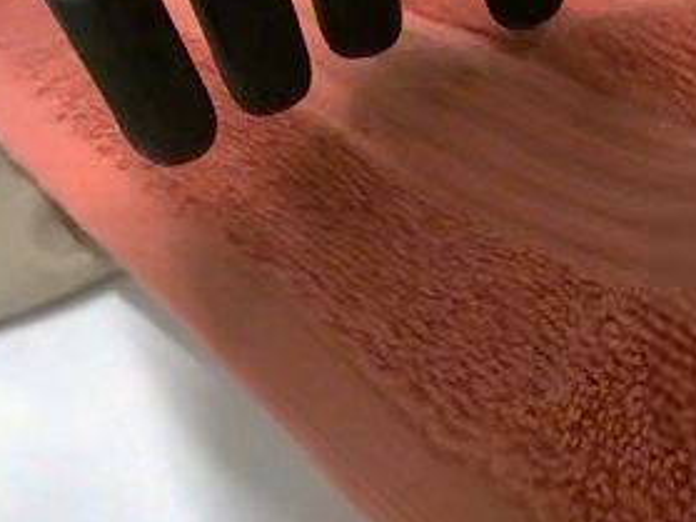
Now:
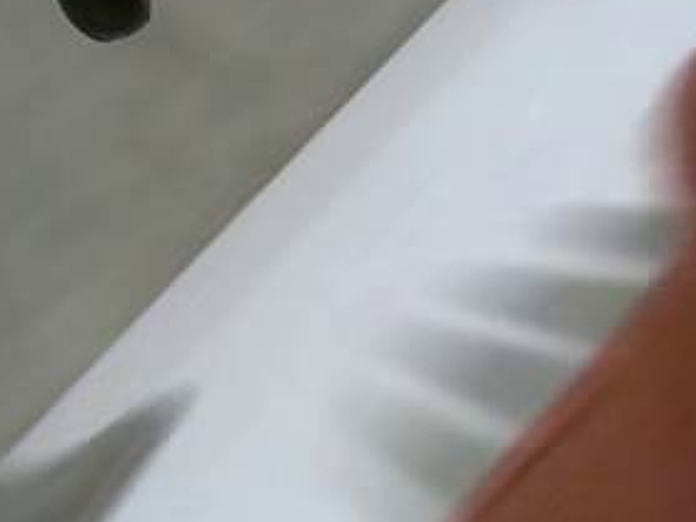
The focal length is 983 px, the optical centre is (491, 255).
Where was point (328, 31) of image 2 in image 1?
out of view
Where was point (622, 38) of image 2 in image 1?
out of view
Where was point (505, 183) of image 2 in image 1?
out of view
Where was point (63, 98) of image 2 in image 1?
out of view
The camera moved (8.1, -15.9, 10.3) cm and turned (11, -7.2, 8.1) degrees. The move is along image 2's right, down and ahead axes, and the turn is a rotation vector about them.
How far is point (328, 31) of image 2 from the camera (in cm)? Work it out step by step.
Same point in image 1: out of view, so can't triangulate
Estimated depth ≈ 61.6 cm
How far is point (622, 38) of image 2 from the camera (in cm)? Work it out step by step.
Same point in image 1: out of view, so can't triangulate
Estimated depth ≈ 33.7 cm
